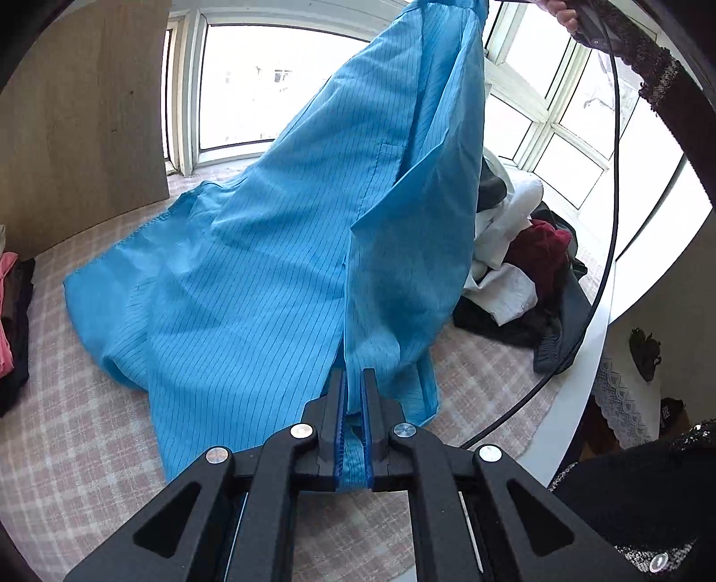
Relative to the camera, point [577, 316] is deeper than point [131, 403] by 16 cm.
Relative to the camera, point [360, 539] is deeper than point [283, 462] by 11 cm.
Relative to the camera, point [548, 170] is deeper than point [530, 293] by 83 cm.
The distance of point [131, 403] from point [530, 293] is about 53 cm.
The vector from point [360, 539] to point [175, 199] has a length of 53 cm.
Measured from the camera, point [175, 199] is 37 cm away.
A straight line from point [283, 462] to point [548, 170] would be 184 cm long.
